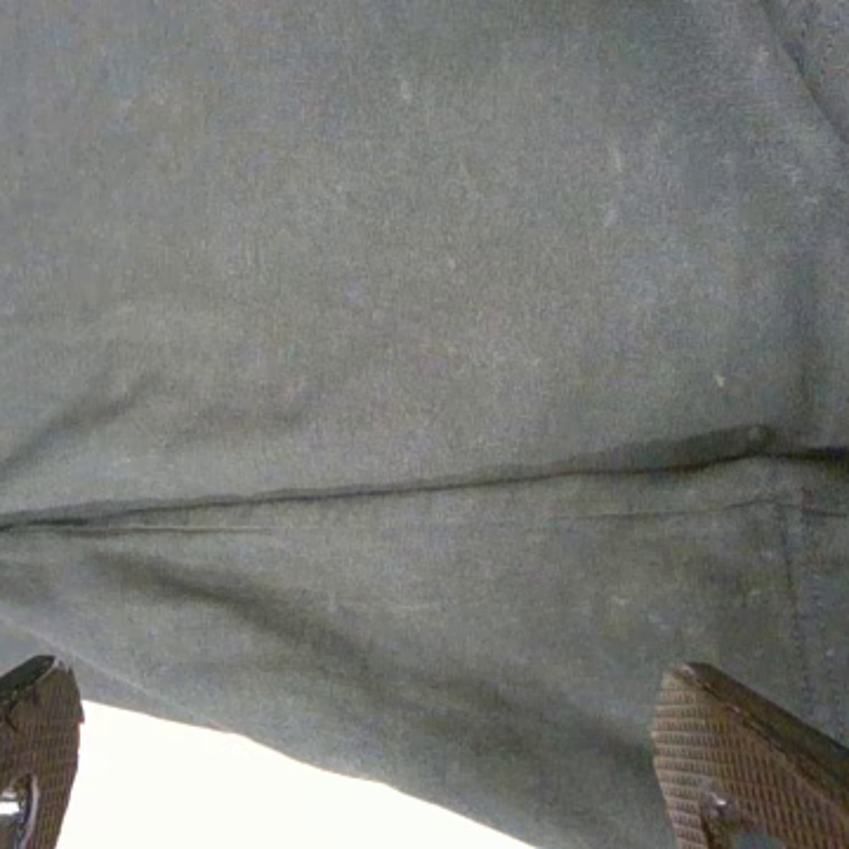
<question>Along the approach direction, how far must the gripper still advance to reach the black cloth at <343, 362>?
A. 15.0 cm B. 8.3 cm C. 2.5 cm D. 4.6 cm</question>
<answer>A</answer>
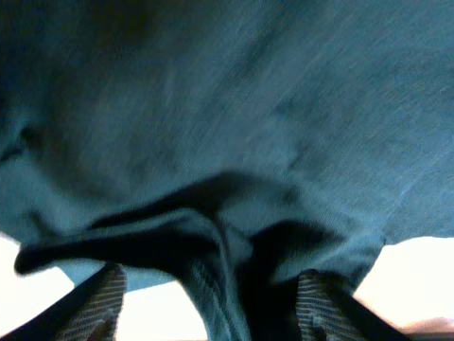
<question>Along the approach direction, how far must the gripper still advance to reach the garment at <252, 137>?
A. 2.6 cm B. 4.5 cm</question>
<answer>A</answer>
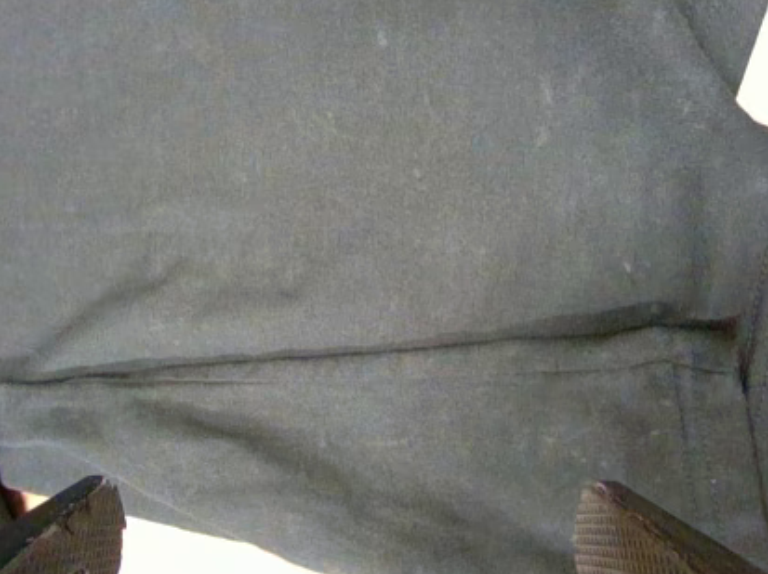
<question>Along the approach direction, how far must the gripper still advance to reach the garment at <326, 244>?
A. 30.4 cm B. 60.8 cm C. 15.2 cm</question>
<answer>C</answer>
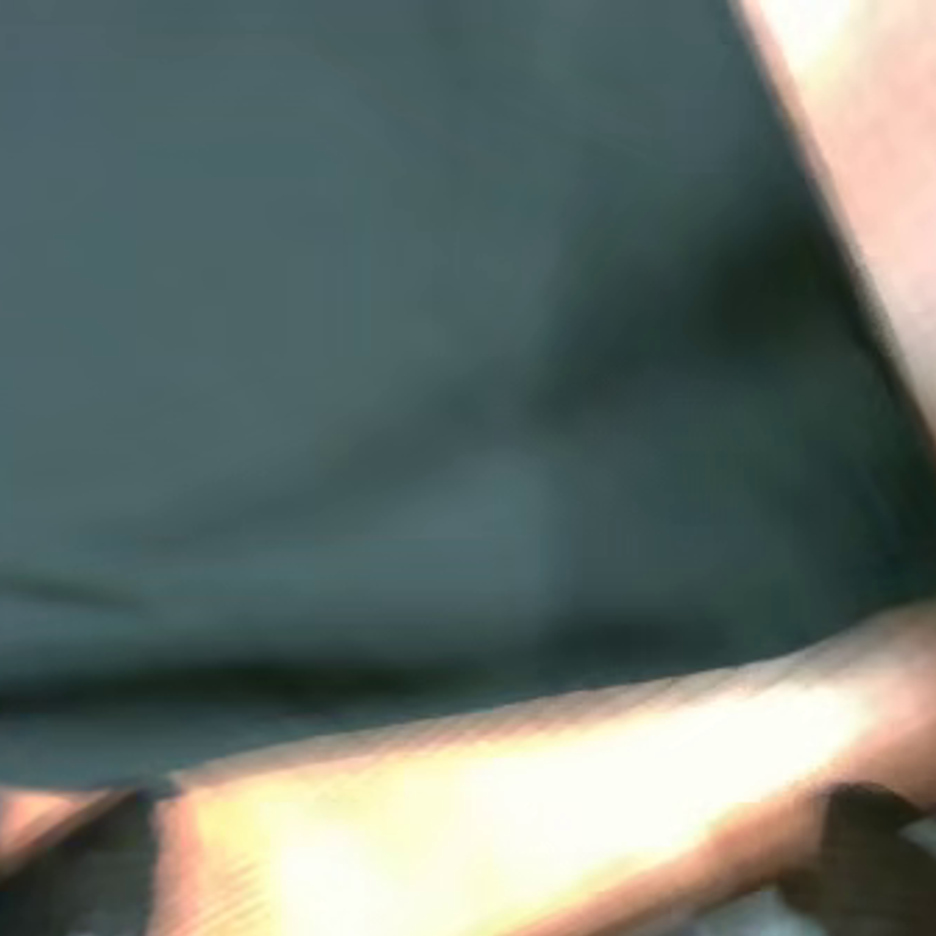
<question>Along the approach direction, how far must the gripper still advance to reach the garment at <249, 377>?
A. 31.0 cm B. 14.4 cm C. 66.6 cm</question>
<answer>B</answer>
